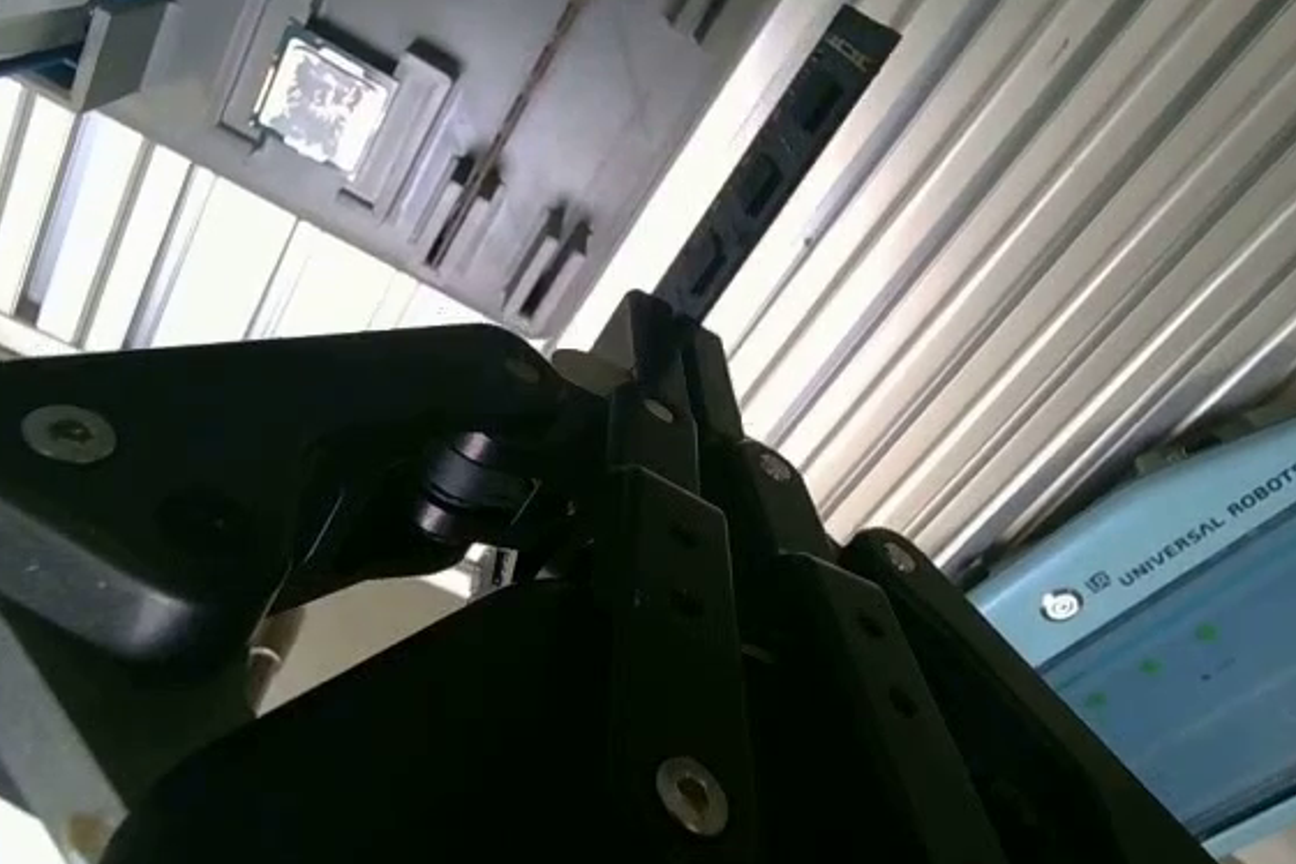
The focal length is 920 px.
- Switching sharp focus from the ram to the thin brownish strip, should the focus distance move nearer or farther?
- farther
- If the ram and the thin brownish strip exchange spots in this image, where does the ram sit relative to the thin brownish strip, left or right?
- left
- If someone pokes the left side of the thin brownish strip from the camera's perspective, does it slide farther or closer with respect to the ram?
- closer
- With one ping from a sonar on the camera, would it pick up the echo off the thin brownish strip after the one off the ram?
- yes
